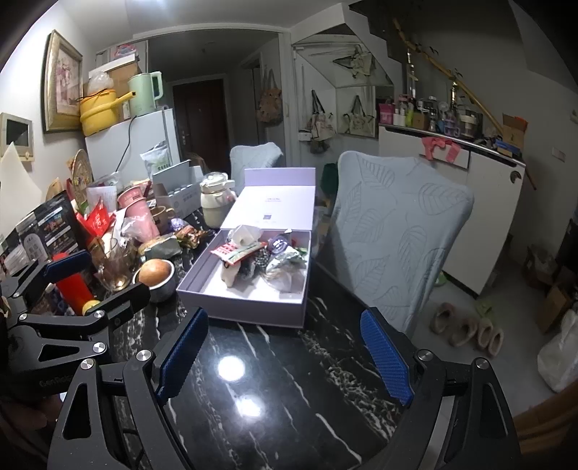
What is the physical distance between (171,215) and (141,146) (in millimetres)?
572

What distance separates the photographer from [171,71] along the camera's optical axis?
2120 mm

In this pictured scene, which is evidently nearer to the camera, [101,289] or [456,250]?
[101,289]

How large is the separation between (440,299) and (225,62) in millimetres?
3749

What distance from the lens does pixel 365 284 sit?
0.618 m

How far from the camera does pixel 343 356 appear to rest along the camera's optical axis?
29.7 cm

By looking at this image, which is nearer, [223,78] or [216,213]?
[216,213]

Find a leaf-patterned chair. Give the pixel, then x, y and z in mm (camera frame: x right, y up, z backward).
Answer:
(393, 231), at (299, 42, -559)

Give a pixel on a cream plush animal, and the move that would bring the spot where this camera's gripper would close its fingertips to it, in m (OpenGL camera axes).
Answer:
[233, 276], offset (-0.104, -0.023, -0.300)

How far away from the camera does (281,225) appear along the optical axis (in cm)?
51.9

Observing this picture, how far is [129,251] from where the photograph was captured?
491mm

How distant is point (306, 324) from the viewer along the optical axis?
0.356m

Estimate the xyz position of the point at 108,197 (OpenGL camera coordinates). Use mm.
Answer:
(-571, 159, -539)

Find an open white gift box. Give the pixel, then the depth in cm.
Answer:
(238, 305), 34.2 cm

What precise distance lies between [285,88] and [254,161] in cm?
138.6

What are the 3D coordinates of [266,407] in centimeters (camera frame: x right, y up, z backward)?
(-2.4, -21.0, -23.7)

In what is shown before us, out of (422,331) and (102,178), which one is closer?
(102,178)

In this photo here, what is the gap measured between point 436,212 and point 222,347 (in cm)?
55.1

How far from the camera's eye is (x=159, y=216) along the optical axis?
634 millimetres

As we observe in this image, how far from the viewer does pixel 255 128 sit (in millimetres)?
3022

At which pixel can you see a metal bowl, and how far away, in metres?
(160, 289), 0.379 metres
